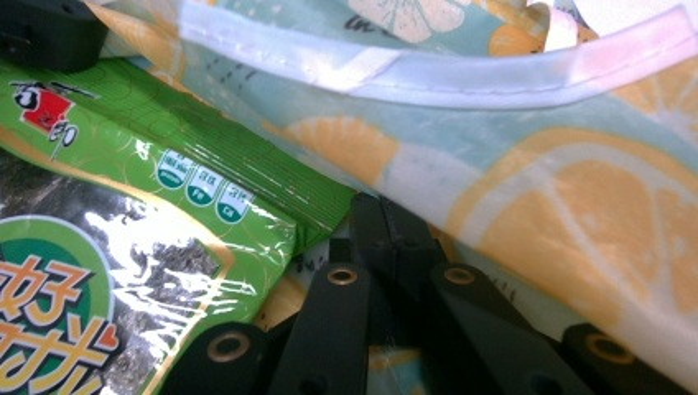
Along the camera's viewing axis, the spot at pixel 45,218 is 9.4 cm out.
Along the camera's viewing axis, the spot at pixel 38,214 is 9.4 cm out.
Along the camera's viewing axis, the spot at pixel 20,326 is 8.8 cm out.
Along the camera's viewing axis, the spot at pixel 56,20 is 9.7 cm out.
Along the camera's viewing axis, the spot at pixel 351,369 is 4.9 cm out.
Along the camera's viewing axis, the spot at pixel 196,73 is 9.0 cm out.
